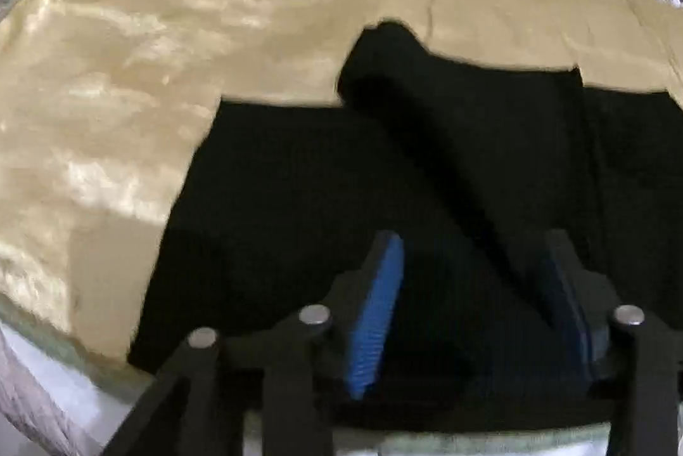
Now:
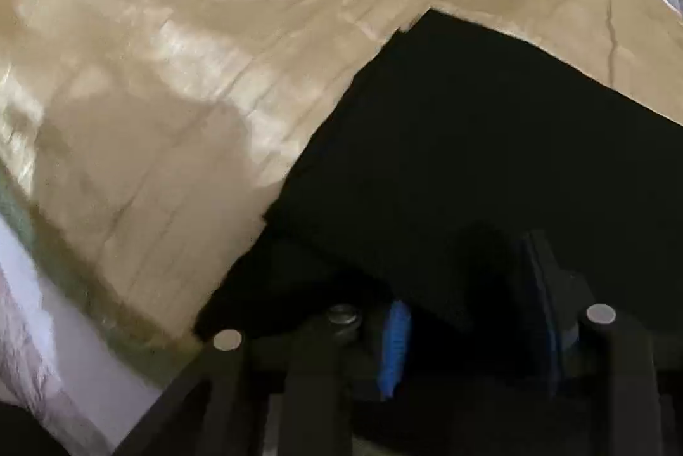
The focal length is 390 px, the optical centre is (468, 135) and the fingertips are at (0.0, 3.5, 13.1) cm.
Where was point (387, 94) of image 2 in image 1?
[226, 155]
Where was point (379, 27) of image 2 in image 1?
[211, 104]
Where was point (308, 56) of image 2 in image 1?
[162, 149]
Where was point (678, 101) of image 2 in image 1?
[522, 51]
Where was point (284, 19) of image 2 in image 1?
[143, 127]
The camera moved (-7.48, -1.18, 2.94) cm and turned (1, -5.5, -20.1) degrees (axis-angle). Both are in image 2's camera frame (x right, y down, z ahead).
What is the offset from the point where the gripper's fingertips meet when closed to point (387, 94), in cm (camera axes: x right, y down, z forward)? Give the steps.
In image 1: (226, 155)
Lens distortion: too large to triangulate
Depth by eye ≈ 15.1 cm
Right of the camera = (x - centre x) · depth / focal length = (387 - 468) · 15.1 / 390 = -3.1 cm
Down from the camera = (y - centre y) · depth / focal length = (94 - 135) · 15.1 / 390 = -1.6 cm
From the fingertips = (right, down, depth) - fingertips = (-3.1, -1.6, 15.1) - (0.0, 3.5, 13.1) = (-3.1, -5.1, 2.0) cm
Is that point where the fingertips would close? no
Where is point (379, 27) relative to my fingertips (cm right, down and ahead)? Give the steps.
In image 1: (211, 104)
Lens distortion: too large to triangulate
Depth by eye ≈ 17.6 cm
Right of the camera ≈ -4.2 cm
Down from the camera ≈ -5.1 cm
From the fingertips = (right, down, depth) - fingertips = (-4.2, -5.1, 17.6) - (0.0, 3.5, 13.1) = (-4.2, -8.6, 4.5) cm
Is that point where the fingertips would close? no
